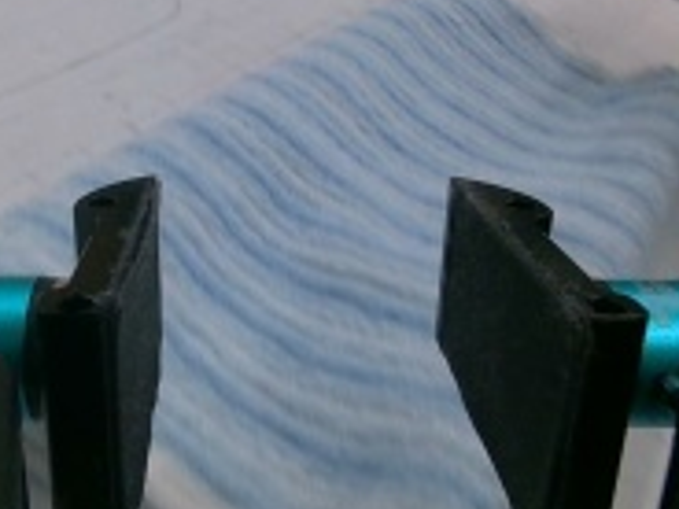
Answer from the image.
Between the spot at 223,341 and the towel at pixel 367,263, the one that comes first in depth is the spot at 223,341.
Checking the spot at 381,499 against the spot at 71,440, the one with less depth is the spot at 71,440.
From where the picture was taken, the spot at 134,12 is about 11in away.
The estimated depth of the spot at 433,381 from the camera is 7in.
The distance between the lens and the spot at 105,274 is 3in.
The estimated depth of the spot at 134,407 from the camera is 3in.
